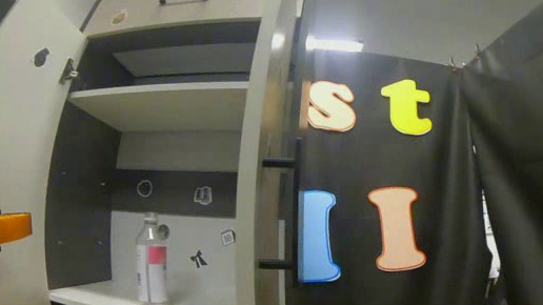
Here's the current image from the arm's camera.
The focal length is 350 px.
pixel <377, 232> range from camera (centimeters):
96.8
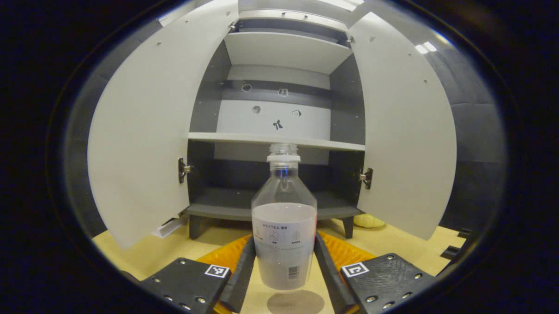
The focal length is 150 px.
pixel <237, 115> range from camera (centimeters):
57.1
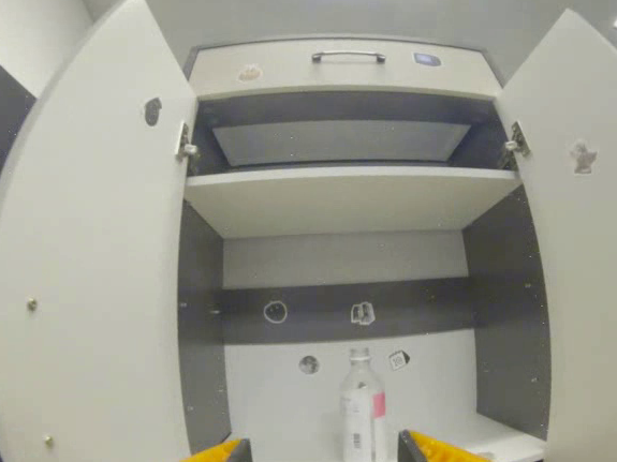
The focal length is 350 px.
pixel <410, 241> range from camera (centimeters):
66.4
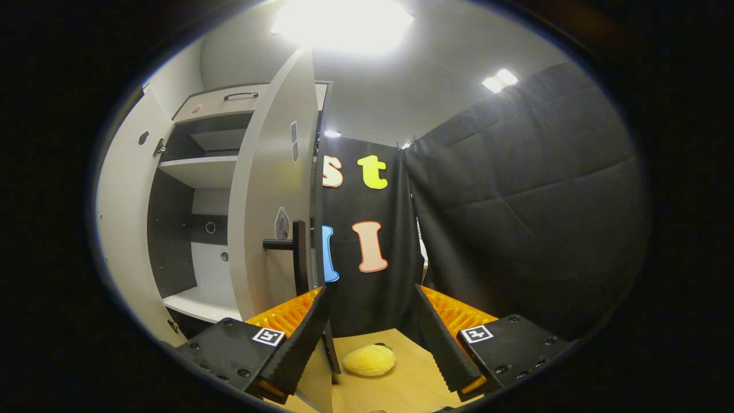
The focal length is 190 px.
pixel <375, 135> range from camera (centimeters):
136.2
